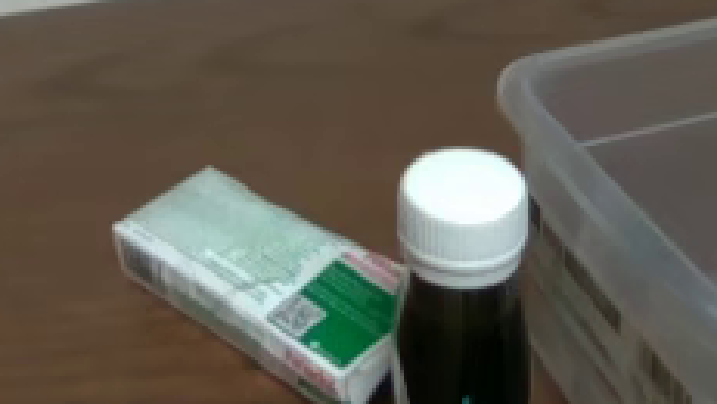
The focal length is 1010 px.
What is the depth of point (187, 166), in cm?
45.5
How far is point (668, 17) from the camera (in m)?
0.53
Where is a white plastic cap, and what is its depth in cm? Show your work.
Pixel: (464, 197)
Edge pixels: (462, 150), (462, 287)
Apparent size = 287 - 150 = 137 px
Physical size ≈ 3.2 cm
Distance = focal length * physical size / apparent size = 1010 * 3.2 / 137 = 23.6 cm
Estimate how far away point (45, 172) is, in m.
0.46
